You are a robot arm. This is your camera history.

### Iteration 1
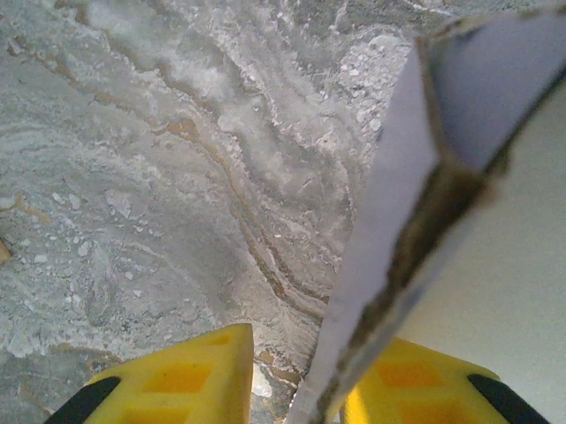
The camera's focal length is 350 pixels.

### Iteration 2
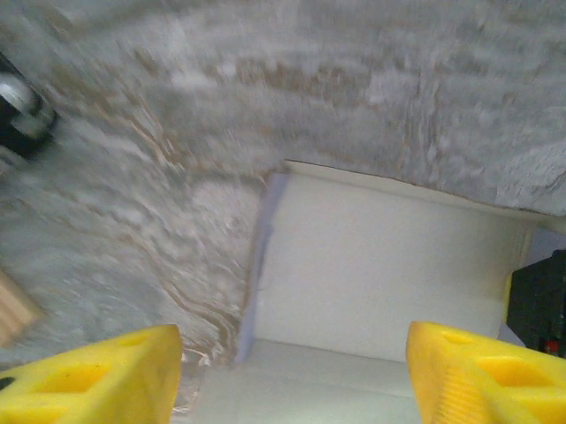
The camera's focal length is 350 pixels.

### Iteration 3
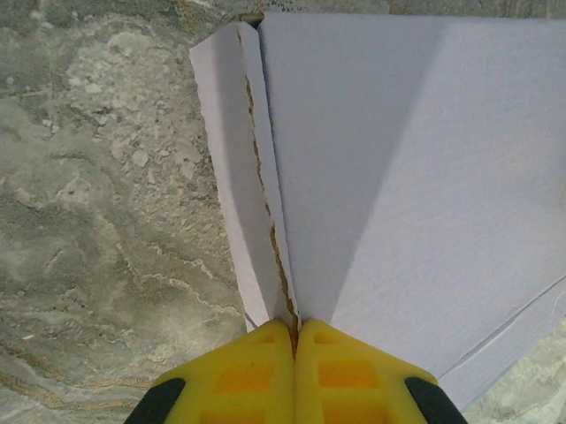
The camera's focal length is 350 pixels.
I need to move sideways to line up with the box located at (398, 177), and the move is 32mm right.
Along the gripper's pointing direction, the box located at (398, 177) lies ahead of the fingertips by 32mm.
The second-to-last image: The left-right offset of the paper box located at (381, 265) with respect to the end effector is 74mm right.
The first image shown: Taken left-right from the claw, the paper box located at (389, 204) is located 33mm right.
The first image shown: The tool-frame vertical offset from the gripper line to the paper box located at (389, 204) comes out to 23mm up.
